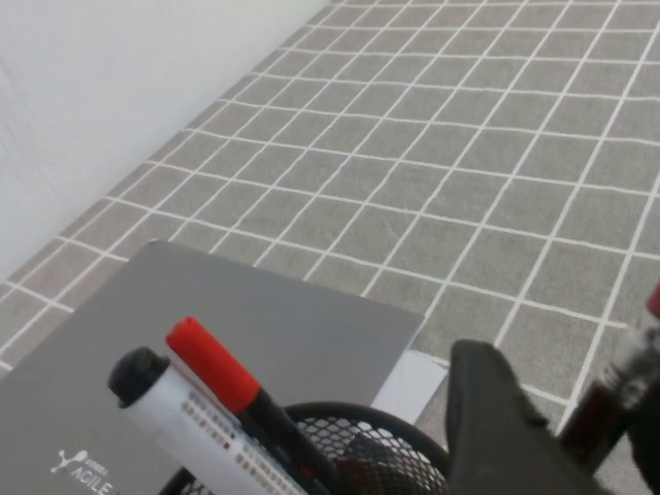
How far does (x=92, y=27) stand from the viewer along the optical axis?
458mm

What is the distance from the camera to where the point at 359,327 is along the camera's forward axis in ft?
1.058

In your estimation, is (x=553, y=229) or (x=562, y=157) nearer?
(x=553, y=229)

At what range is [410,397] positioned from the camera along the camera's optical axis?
284mm

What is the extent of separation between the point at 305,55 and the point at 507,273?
0.346 meters

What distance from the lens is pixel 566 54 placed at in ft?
1.528

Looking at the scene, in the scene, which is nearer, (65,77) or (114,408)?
(114,408)

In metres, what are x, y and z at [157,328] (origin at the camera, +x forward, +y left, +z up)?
(0.361, 0.096, -0.042)

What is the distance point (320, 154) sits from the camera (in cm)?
45.3

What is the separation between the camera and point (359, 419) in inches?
6.67

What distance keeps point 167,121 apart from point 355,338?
0.302 meters

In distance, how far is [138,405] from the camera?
0.488 ft

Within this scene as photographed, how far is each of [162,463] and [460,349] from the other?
0.222 m

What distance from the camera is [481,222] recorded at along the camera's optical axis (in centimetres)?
35.7

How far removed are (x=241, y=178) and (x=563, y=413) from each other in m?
0.281

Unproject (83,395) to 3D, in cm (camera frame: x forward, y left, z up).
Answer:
(33.8, 12.9, -7.5)

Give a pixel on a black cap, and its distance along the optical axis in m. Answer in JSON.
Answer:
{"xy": [138, 377], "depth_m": 0.149}

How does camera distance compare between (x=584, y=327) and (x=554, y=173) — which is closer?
(x=584, y=327)

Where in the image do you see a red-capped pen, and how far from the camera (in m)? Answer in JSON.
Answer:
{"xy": [210, 364], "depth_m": 0.154}

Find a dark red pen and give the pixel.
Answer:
(608, 402)

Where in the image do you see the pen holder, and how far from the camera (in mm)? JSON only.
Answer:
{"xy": [344, 416], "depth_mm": 171}
